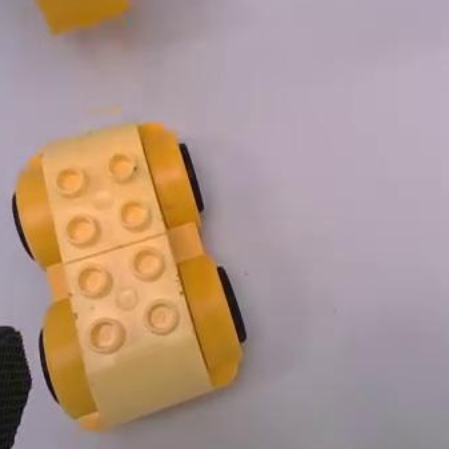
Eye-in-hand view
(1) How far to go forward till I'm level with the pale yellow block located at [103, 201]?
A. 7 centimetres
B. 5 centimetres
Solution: A
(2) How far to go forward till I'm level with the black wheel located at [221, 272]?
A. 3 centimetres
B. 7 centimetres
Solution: B
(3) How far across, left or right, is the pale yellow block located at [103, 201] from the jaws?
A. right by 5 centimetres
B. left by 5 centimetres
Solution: B
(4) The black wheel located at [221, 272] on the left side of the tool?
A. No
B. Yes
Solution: B
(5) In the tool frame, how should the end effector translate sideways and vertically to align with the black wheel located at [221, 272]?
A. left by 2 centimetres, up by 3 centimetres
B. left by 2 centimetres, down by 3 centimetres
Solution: B
